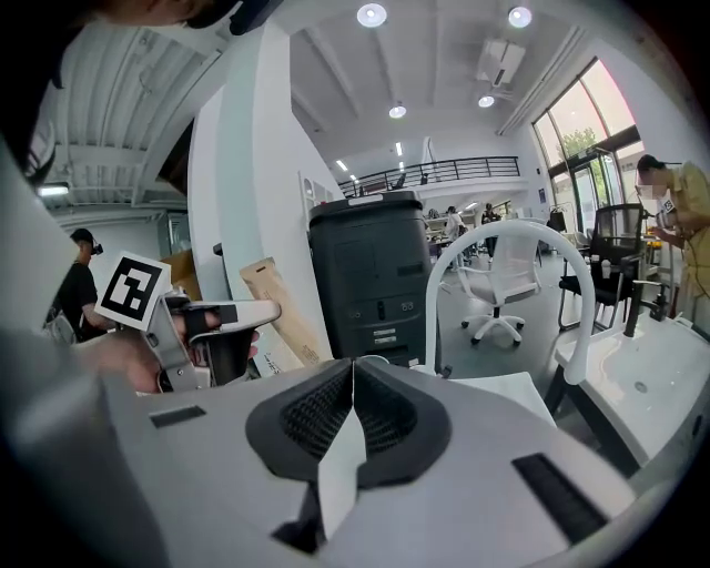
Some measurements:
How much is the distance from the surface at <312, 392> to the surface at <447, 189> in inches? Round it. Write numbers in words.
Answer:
Two hundred forty-one inches
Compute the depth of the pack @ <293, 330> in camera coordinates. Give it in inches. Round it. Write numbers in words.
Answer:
Eight inches
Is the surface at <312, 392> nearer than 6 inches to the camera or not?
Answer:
Yes
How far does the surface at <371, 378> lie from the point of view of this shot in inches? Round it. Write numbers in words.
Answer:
Three inches
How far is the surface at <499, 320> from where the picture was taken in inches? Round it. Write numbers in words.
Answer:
Forty-one inches
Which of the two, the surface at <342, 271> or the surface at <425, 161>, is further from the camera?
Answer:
The surface at <425, 161>
